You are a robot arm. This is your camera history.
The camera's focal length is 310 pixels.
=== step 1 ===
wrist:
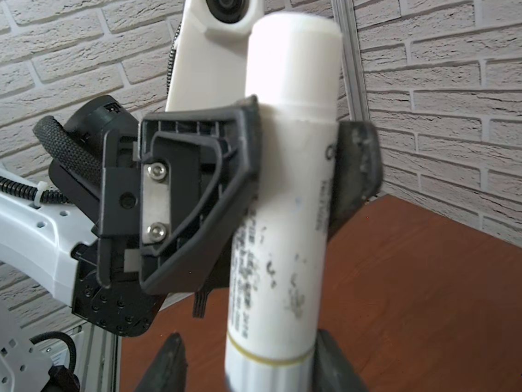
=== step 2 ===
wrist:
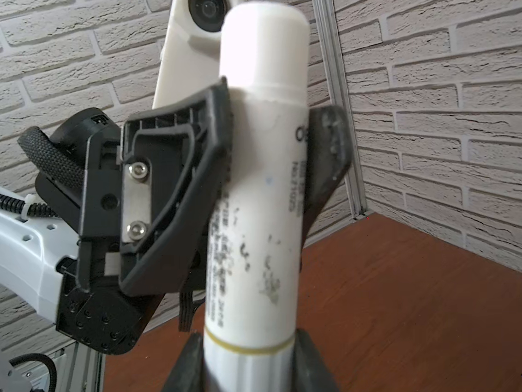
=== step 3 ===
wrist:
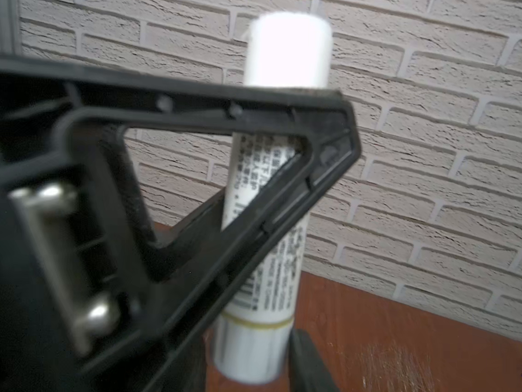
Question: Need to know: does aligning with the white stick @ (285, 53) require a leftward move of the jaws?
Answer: Nope.

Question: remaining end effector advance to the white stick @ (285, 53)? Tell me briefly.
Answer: About 2.1 centimeters, forward only.

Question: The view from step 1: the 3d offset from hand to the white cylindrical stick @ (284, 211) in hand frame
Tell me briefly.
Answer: Shift 1.0 centimeters right, 4.8 centimeters up and 0.3 centimeters back.

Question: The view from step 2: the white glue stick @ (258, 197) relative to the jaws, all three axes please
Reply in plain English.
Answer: 0.4 centimeters right, 5.0 centimeters up and 0.0 centimeters forward to reach the white glue stick @ (258, 197).

